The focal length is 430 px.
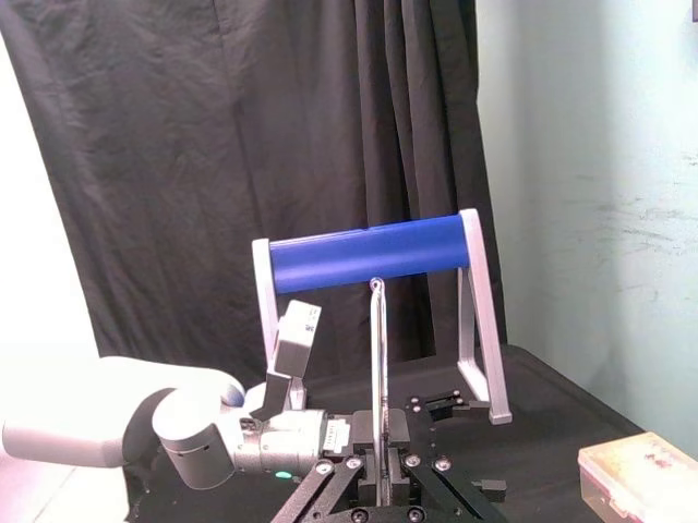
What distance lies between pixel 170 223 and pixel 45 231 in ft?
1.426

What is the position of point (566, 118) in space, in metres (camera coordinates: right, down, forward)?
(0.470, -0.332, 0.940)

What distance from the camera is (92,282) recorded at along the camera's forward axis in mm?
1427

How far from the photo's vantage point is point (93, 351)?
147.0 cm

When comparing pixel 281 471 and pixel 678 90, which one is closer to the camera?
pixel 281 471

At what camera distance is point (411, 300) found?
110.7cm

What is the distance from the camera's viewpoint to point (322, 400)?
0.689 metres

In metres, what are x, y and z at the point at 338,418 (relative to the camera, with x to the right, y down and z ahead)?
(-0.013, 0.137, 0.390)

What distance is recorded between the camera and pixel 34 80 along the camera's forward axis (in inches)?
52.59

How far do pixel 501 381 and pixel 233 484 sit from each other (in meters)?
0.363

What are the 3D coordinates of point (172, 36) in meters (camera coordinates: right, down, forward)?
(-0.516, -0.665, 1.217)

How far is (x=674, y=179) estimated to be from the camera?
2.319ft

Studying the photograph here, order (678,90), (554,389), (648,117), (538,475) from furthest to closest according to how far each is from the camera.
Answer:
(648,117), (678,90), (554,389), (538,475)

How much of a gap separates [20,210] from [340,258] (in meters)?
1.318

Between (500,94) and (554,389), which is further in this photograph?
(500,94)

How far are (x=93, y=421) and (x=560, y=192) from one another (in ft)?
3.330

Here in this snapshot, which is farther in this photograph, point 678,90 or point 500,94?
point 500,94

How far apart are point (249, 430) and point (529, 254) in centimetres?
104.0

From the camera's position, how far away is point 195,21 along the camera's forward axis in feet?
3.916

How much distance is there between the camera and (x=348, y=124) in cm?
111.7

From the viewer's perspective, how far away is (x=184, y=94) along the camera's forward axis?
1242 mm

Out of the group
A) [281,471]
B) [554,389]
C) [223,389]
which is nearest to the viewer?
[281,471]

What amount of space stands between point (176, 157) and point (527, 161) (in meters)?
1.006
